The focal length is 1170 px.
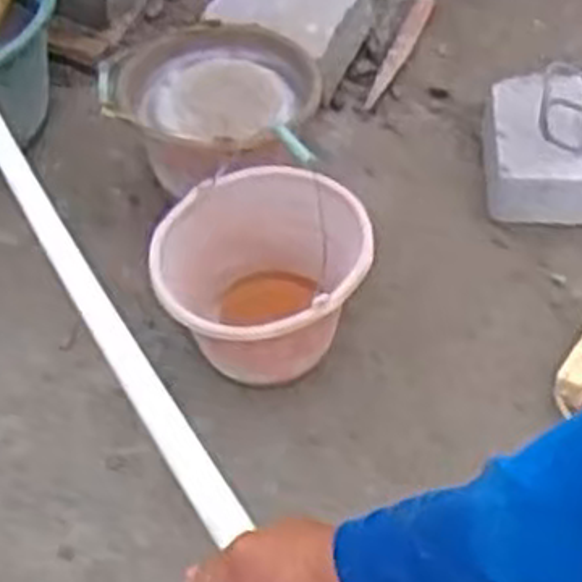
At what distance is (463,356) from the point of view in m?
1.61

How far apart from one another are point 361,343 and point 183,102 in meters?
0.44

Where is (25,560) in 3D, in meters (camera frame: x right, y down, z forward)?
(-0.335, 0.339, 1.439)

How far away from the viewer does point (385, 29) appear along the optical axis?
200.0cm

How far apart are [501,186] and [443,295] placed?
19.4cm

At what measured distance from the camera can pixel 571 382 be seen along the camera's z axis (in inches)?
60.83

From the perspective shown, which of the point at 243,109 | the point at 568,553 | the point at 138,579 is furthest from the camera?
the point at 243,109

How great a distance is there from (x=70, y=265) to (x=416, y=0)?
122.9 centimetres

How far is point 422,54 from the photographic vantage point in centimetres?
197.5

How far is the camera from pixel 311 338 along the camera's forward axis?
156.1 cm

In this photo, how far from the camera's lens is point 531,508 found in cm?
48.5

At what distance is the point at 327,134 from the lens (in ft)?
6.11

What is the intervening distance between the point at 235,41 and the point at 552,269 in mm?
569

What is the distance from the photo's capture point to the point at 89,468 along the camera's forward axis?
1.53 meters

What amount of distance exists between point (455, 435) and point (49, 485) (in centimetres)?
53.8

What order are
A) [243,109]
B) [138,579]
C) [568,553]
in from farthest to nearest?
[243,109], [138,579], [568,553]

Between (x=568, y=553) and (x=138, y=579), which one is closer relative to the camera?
(x=568, y=553)

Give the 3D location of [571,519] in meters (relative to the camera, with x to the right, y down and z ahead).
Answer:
(0.114, 0.093, 0.475)

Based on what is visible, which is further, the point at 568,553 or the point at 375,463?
the point at 375,463

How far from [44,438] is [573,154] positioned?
836 mm

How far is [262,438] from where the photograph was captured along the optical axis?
5.039 feet

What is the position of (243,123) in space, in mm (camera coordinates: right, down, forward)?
(-70, -241, 1715)
